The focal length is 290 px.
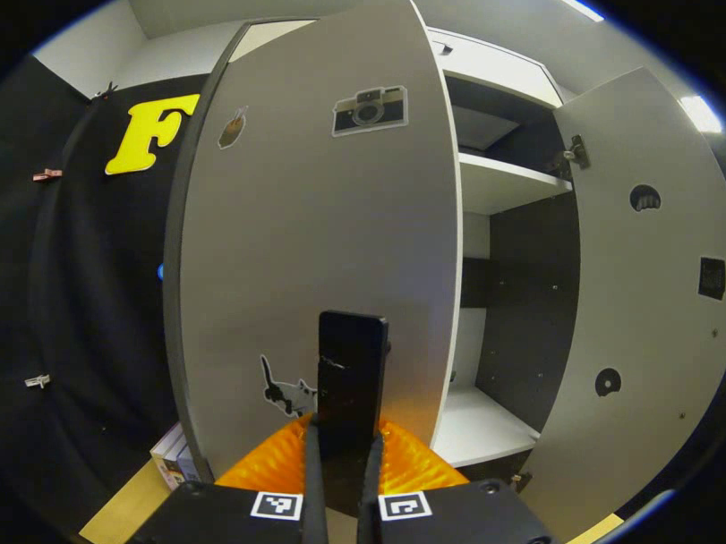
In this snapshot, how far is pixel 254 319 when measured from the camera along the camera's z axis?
5.50 inches

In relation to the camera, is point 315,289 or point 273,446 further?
point 315,289

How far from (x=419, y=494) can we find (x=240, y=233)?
15.4 centimetres

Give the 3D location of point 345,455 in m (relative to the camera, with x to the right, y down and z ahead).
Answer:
(-0.006, 0.086, 0.096)

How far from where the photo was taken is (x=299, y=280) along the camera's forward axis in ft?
0.443

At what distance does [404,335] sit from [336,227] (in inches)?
2.49

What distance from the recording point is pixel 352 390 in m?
0.098

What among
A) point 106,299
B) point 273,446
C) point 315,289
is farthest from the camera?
point 106,299

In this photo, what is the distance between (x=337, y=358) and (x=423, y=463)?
5.7 centimetres

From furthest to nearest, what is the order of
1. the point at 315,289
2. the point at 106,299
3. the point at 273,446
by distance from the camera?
1. the point at 106,299
2. the point at 315,289
3. the point at 273,446

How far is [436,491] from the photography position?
59 millimetres

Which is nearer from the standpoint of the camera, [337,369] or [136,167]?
[337,369]

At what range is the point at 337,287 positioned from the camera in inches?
5.10

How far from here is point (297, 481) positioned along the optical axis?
0.070m

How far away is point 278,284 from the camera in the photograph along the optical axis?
13.8cm

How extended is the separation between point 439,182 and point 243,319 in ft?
0.407

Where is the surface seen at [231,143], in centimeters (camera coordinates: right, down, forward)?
(-7.9, -9.2, 14.8)

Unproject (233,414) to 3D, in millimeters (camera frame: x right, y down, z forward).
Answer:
(-78, 98, 141)

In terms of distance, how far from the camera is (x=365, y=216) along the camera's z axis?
127 millimetres

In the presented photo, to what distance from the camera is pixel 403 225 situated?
0.122 meters

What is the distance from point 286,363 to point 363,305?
0.054 metres

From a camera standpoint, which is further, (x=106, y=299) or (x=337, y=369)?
(x=106, y=299)

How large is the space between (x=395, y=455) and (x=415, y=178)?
0.432 ft
